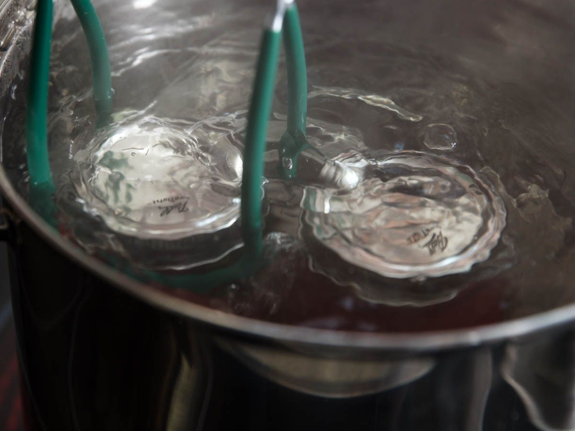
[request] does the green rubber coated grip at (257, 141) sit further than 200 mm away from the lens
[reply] yep
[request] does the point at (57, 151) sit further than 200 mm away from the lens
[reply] yep
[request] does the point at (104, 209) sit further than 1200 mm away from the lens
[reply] nope
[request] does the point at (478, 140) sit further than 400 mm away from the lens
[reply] yep
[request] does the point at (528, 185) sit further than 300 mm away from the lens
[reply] yep
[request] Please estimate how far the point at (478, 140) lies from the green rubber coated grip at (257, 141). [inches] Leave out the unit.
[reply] 7.4
